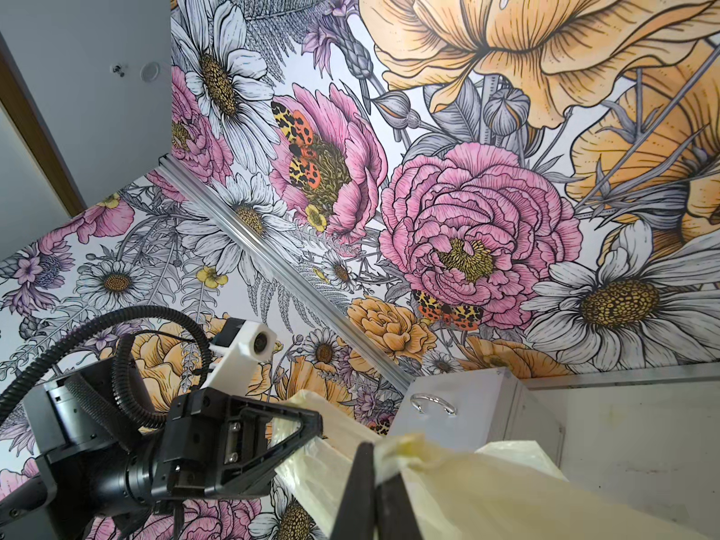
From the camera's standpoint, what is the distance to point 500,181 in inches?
16.52

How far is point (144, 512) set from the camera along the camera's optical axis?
0.798 ft

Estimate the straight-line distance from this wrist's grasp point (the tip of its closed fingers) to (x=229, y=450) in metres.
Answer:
0.19

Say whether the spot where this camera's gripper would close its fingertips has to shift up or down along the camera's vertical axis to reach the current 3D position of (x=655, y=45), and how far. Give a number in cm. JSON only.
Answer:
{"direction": "up", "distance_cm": 24.5}

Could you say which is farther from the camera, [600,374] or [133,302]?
[133,302]

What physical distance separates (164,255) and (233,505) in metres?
0.57

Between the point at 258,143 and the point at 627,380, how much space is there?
0.79m

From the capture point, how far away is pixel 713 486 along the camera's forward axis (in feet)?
1.04

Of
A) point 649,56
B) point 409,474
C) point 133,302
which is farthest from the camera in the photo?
point 133,302

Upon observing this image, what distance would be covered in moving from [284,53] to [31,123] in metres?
2.01

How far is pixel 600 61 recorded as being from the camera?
29.7 centimetres

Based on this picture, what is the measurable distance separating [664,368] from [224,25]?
866 mm

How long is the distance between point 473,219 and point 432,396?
28.7 centimetres

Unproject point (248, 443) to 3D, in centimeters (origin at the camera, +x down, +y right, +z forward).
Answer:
(13.2, -9.0, 24.2)

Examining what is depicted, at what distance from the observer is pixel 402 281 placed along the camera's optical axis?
0.67m

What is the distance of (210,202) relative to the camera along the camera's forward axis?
852 mm

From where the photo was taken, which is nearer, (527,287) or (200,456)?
(200,456)

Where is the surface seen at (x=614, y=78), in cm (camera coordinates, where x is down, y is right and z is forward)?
(-17.7, 25.3, 29.8)

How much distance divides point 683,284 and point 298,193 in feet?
2.14

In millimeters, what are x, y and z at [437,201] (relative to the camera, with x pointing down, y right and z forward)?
(-102, 129, 496)

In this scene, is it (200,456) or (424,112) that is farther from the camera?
(424,112)

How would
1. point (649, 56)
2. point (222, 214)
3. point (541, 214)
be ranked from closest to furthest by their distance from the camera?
point (649, 56), point (541, 214), point (222, 214)

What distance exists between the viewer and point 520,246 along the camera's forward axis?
1.515 ft

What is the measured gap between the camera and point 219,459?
0.748ft

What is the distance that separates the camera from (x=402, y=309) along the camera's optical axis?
742mm

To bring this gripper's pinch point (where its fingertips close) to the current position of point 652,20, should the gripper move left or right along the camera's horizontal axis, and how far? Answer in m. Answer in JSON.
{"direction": "right", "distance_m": 0.253}

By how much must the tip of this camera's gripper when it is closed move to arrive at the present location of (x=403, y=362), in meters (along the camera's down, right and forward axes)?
(0.213, 0.134, 0.822)
